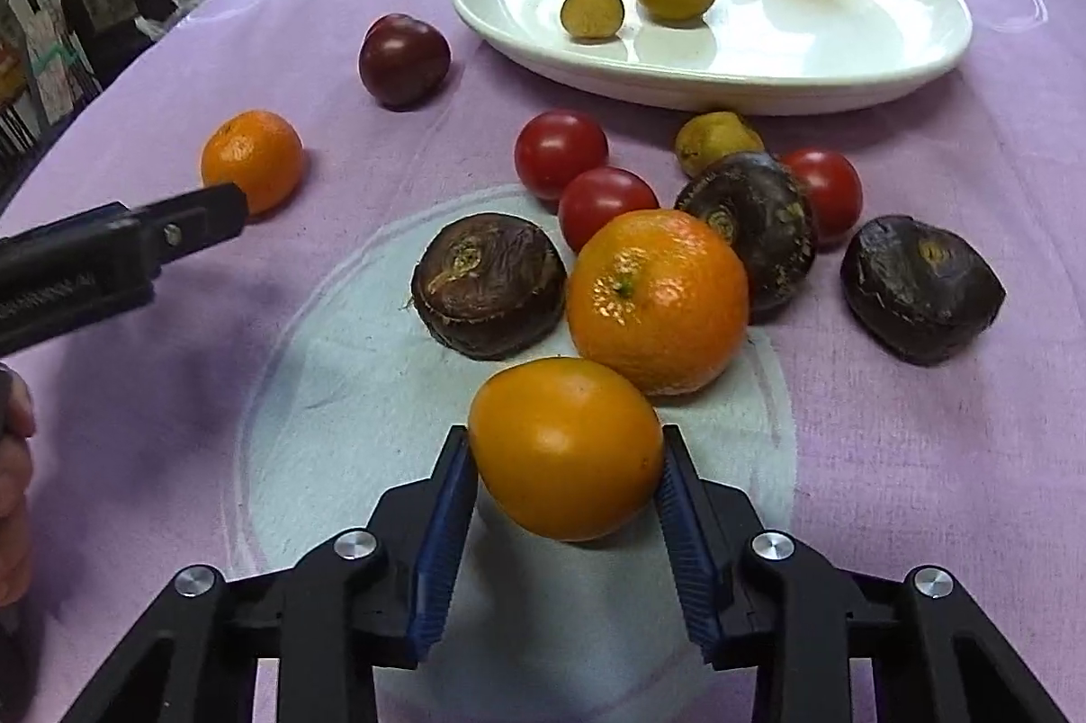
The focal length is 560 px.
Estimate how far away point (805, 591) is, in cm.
6.4
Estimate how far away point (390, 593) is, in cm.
6.9
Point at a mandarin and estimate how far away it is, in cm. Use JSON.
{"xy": [659, 301], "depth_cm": 11.5}
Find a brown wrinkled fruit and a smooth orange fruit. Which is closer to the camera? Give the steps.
Brown wrinkled fruit: at (489, 285), depth ≈ 14.1 cm
Smooth orange fruit: at (566, 447), depth ≈ 9.7 cm
Depths: 9.7 < 14.1
Closer: smooth orange fruit
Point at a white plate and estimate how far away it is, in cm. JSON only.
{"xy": [834, 49], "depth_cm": 21.0}
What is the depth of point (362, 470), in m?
0.134
